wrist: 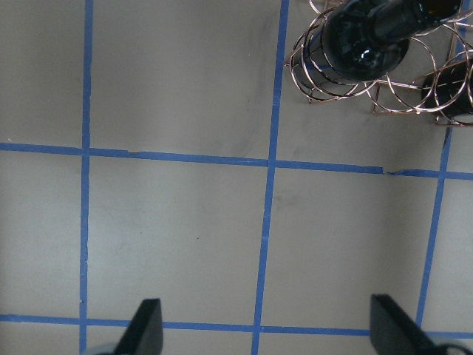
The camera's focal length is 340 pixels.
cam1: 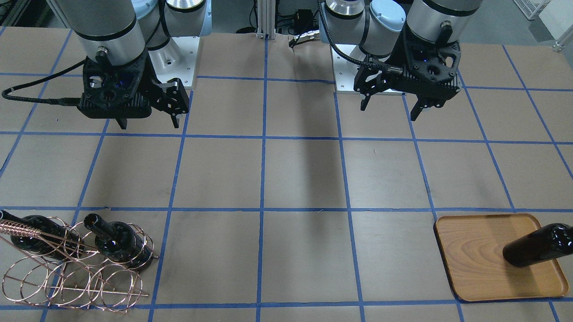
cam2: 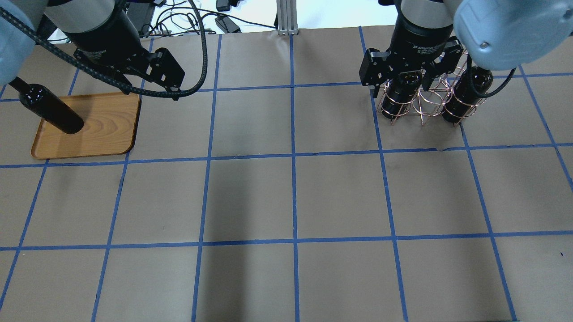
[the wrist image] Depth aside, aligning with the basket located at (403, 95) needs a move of 8 inches right and 5 inches up.
